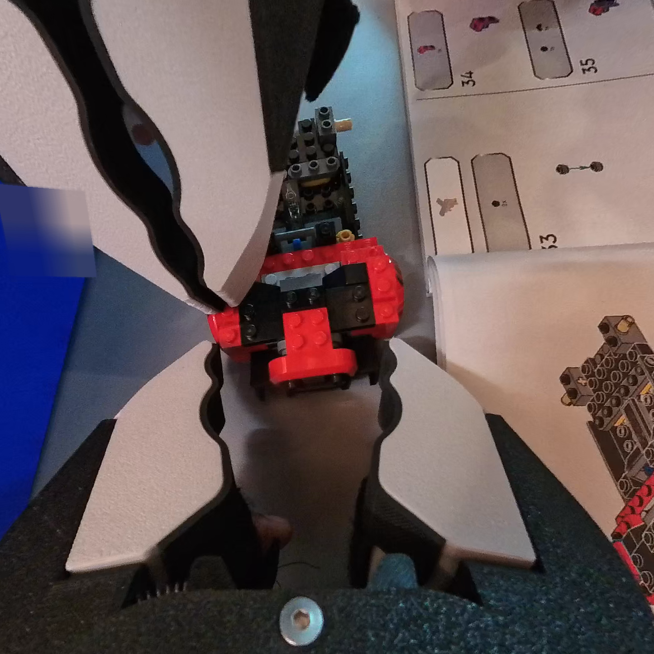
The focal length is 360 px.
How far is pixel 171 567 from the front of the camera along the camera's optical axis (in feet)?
0.19

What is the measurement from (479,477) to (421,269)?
0.10m

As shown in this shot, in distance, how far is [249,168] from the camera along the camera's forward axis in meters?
0.08

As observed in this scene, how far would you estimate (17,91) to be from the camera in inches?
2.75

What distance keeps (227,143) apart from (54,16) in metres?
0.03

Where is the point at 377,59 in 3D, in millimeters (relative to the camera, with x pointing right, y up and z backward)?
(25, 136, -210)

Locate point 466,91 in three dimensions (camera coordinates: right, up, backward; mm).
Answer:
(66, 111, -197)

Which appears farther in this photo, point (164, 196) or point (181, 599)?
point (164, 196)

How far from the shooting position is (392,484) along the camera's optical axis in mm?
71

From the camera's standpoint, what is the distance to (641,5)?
21.1 cm

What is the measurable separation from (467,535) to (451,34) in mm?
241

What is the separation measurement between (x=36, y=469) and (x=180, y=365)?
0.09 meters

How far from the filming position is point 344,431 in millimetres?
137

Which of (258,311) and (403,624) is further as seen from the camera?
(258,311)

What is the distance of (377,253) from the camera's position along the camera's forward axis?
0.14 metres

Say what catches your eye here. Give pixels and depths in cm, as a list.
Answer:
- open instruction booklet (573,308): 13.4 cm
- lego car model (309,308): 13.1 cm

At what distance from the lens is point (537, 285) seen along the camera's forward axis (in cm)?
13.8

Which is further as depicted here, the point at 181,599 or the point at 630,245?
the point at 630,245
